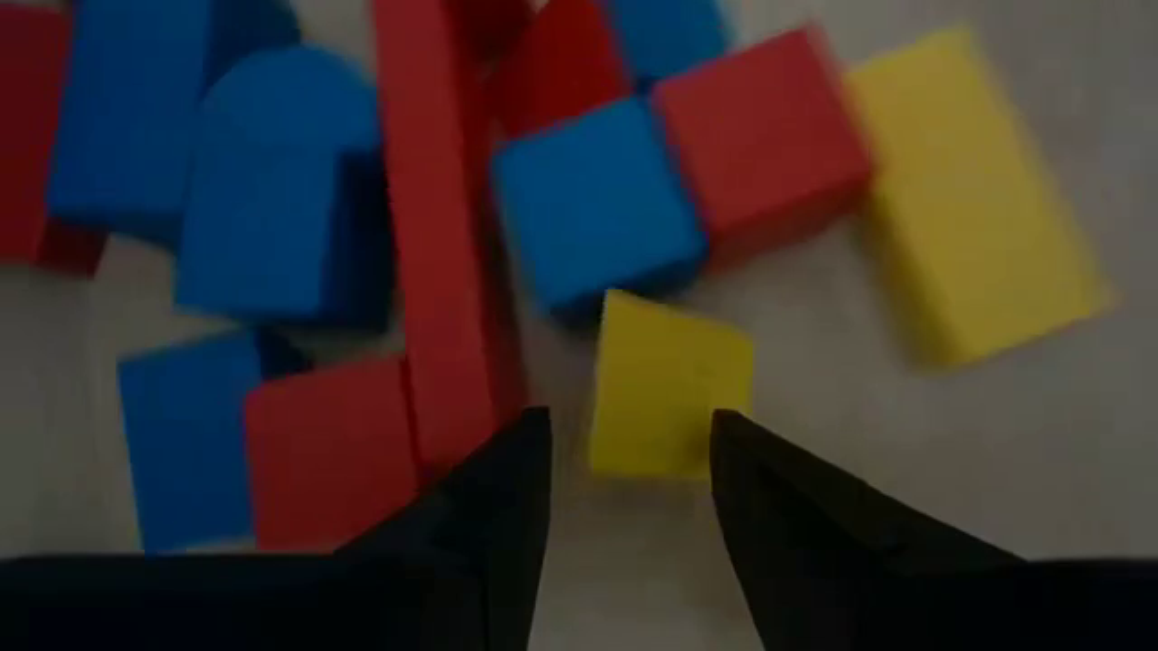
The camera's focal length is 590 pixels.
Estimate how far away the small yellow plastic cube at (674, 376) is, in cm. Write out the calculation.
Real size ≈ 3.1 cm
Endpoints: (664, 477), (681, 310)
Apparent size = √((681 - 664)² + (477 - 310)²) = 168 px
Depth = focal length · real size / apparent size = 590 · 3.1 / 168 = 10.9 cm
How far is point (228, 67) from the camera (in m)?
0.125
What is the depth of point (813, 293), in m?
0.126
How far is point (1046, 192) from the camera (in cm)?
10.9
